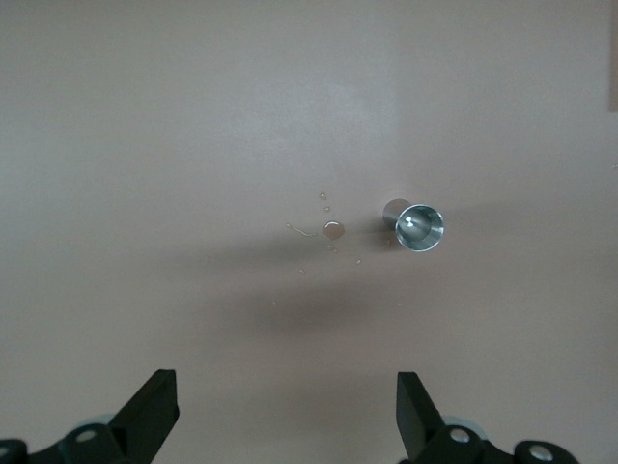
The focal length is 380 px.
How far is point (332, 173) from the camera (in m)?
0.468
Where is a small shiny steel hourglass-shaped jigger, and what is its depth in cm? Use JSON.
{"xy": [426, 224], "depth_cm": 39.9}
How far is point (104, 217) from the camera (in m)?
0.473
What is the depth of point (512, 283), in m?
0.500
